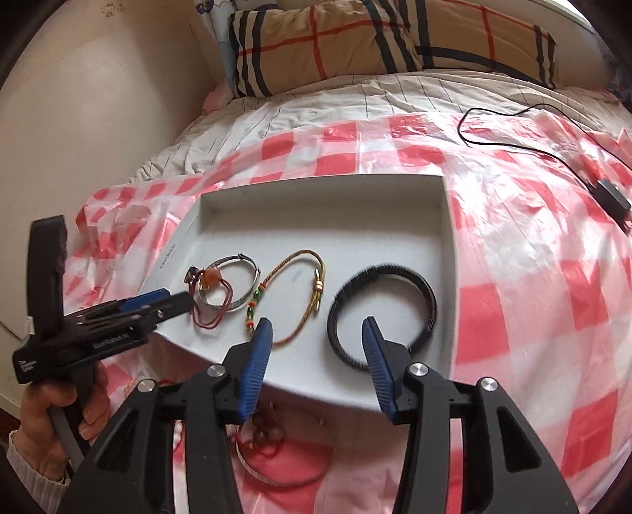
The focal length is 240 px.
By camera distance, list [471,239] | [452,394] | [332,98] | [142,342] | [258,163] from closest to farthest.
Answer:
[452,394] < [142,342] < [471,239] < [258,163] < [332,98]

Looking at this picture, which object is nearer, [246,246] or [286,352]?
[286,352]

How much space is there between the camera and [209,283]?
224 millimetres

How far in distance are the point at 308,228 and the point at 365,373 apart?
143 millimetres

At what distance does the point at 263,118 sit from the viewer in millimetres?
568

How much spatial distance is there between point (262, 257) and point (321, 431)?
162mm

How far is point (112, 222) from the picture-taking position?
352 millimetres

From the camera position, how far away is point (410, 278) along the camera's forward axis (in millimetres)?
167

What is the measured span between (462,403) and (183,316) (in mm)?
243

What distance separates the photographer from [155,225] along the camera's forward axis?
0.30 m

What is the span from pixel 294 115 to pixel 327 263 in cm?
49.2

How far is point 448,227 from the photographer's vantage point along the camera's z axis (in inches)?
6.38

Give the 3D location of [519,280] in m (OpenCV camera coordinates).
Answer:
(0.142, 0.011, 0.128)

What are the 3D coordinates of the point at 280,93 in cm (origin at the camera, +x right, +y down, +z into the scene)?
(-12.7, -58.3, 67.1)

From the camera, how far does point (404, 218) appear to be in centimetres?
20.4

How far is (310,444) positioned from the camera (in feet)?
0.41

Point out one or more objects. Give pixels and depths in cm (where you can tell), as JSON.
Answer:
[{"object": "braided gold bracelet", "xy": [292, 269]}, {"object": "silver bangle", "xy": [236, 306]}, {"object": "white tray", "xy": [316, 222], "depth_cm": 23.5}, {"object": "thin bangle", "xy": [277, 478]}, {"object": "orange bead", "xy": [213, 276], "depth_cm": 22.5}, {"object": "black bracelet", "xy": [428, 300]}]

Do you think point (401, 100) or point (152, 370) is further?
point (401, 100)
